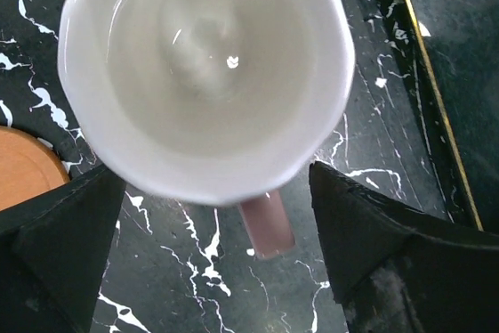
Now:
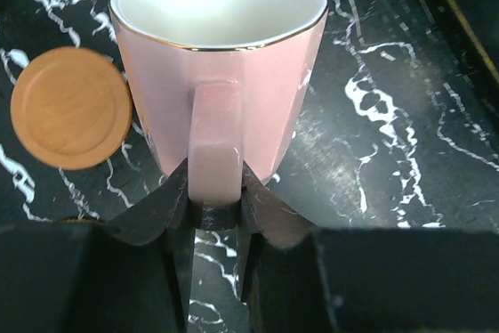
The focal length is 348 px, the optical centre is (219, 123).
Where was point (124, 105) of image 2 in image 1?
hidden
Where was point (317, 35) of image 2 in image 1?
moved
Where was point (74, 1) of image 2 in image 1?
[7, 67]
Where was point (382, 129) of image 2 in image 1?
hidden
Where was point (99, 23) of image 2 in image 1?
[37, 100]
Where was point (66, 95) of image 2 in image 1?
out of view
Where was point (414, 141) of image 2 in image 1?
hidden
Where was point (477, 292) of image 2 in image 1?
on the gripper
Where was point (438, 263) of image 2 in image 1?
on the gripper
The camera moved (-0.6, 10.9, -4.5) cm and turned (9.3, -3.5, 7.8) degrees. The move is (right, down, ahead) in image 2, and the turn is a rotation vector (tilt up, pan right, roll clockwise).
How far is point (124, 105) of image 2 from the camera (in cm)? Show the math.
In image 1: hidden, so can't triangulate
Depth ≈ 25.4 cm
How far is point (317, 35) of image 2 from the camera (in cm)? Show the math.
In image 1: it moved, so can't triangulate
Depth ≈ 12.6 cm
